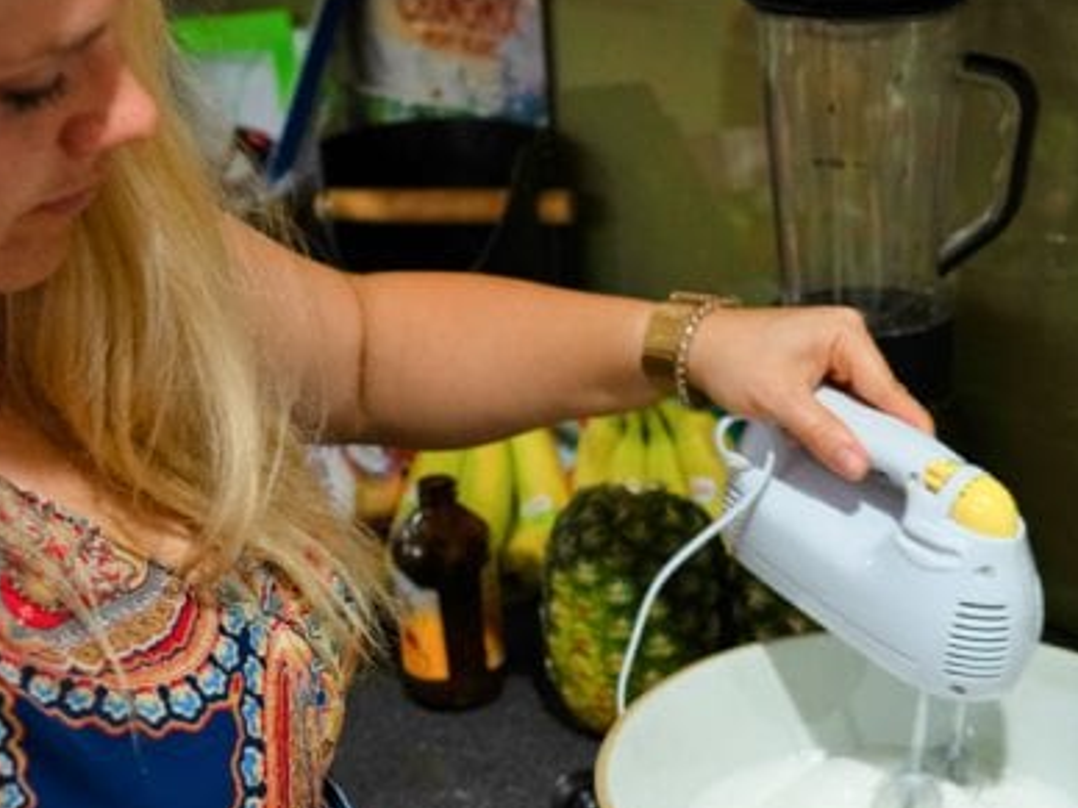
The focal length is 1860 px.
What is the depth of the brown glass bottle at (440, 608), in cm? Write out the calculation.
Edges: (438, 474), (455, 710)
Physical span ≈ 16.4 cm
Span in the image = √((455 − 438)² + (710 − 474)²) = 237 px
Distance from the camera = focal length × physical span / span in the image = 1860 × 16.4 / 237 = 128.7 cm
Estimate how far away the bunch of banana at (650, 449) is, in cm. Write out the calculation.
Edges: (575, 449), (729, 473)
Physical span ≈ 11.2 cm
Span in the image = √((729 − 575)² + (473 − 449)²) = 156 px
Distance from the camera = focal length × physical span / span in the image = 1860 × 11.2 / 156 = 133.5 cm
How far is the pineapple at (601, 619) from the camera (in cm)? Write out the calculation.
Edges: (602, 484), (602, 734)
Physical span ≈ 16.4 cm
Span in the image = 734 − 484 = 250 px
Distance from the camera = focal length × physical span / span in the image = 1860 × 16.4 / 250 = 122.0 cm
